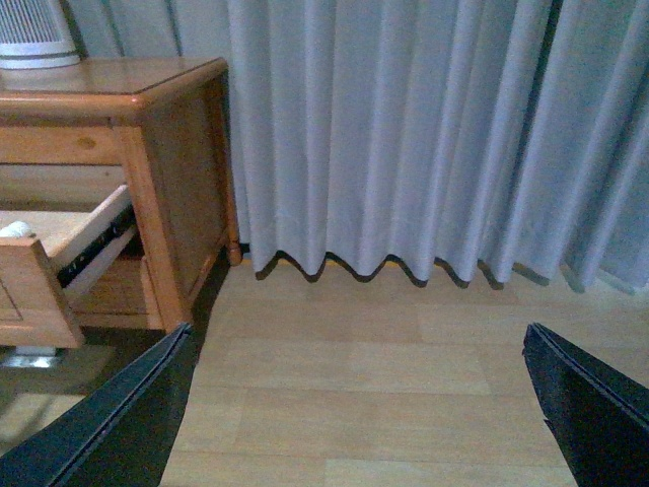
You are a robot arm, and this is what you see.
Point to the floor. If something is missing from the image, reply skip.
(405, 375)
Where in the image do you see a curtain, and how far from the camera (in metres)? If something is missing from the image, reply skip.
(405, 132), 0.847 metres
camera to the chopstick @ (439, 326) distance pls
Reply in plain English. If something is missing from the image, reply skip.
skip
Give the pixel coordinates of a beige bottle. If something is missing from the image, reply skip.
skip
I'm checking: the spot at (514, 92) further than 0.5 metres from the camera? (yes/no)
yes
